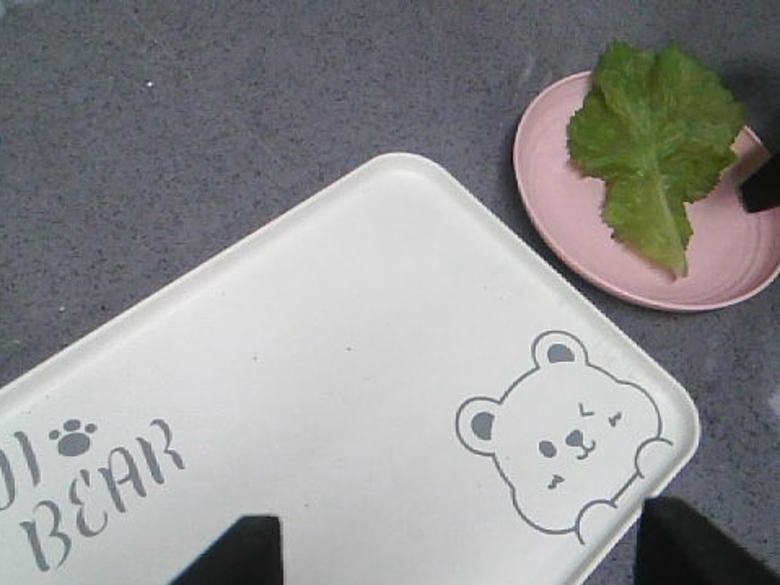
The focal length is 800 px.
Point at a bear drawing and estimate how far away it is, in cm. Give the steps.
Location: (565, 435)
Edges: (510, 384), (624, 493)
Size in pixels = sqrt((624 - 510)^2 + (493 - 384)^2) = 158 px
Actual size ≈ 8.9 cm
Depth = focal length * actual size / size in pixels = 800 * 8.9 / 158 = 45.1 cm
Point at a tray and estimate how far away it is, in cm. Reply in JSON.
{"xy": [378, 375], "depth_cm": 45.6}
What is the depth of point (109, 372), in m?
0.422
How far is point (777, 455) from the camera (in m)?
0.493
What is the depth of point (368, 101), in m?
0.558
